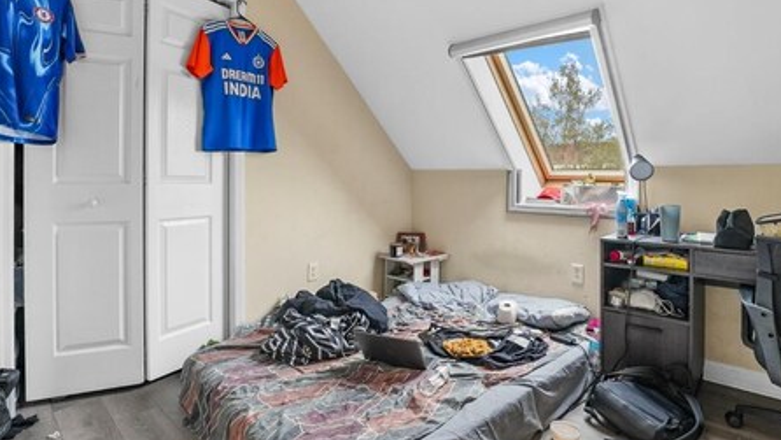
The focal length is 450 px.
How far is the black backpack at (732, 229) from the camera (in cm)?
210.2
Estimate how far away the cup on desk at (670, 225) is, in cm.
234.1
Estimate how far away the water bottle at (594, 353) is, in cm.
246.5
